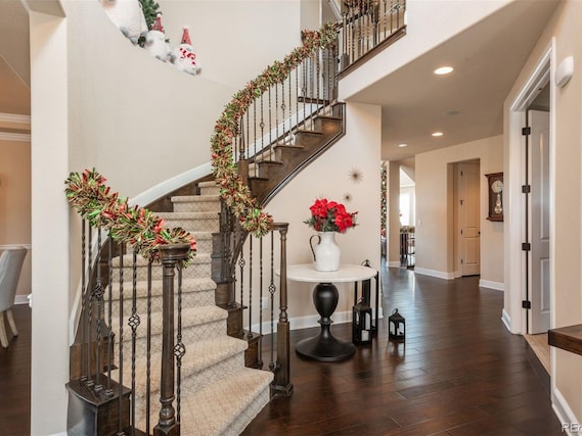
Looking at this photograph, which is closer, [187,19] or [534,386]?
[534,386]

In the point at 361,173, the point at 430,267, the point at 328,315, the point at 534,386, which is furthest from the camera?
the point at 430,267

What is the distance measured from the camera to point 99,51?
296cm

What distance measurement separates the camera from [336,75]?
14.8ft

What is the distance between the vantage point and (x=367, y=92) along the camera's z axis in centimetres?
400

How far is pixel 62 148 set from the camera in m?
2.10

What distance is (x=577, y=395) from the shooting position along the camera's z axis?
1998mm

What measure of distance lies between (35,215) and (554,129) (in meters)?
3.25

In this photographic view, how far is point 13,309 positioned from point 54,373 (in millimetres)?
3724

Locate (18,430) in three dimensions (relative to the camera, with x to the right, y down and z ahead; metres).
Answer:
(-1.60, 1.26, 2.17)

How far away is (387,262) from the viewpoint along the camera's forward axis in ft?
29.6

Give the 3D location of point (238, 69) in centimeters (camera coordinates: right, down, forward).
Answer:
(-74, -212, 516)

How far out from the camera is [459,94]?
4.02 m

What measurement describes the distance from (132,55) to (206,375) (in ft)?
10.2

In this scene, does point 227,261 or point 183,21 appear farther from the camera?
point 183,21

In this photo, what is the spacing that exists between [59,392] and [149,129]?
265 centimetres

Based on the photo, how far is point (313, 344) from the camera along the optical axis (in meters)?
3.39

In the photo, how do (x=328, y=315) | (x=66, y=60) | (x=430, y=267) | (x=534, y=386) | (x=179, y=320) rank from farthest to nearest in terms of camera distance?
1. (x=430, y=267)
2. (x=328, y=315)
3. (x=534, y=386)
4. (x=66, y=60)
5. (x=179, y=320)

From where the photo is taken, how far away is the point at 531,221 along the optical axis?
12.2ft

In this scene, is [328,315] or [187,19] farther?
[187,19]

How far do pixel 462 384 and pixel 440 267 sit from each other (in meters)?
4.81

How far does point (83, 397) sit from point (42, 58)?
1.85 m

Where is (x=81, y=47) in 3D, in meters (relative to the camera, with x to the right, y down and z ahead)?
(-1.43, -1.17, 2.50)
